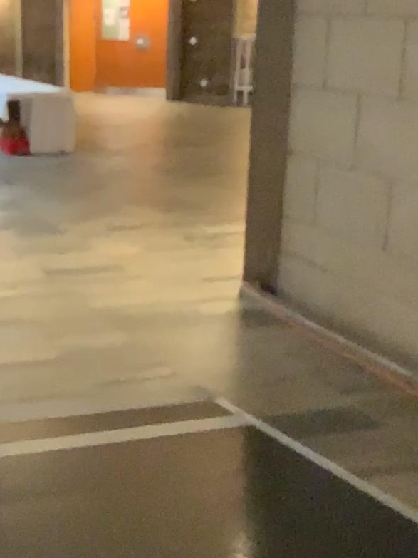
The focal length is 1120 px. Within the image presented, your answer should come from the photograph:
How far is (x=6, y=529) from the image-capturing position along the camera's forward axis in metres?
3.61

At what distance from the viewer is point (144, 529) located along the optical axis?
363 centimetres

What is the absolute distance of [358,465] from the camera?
4.48 meters

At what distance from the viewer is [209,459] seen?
4.33 meters

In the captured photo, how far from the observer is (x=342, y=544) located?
11.7 ft
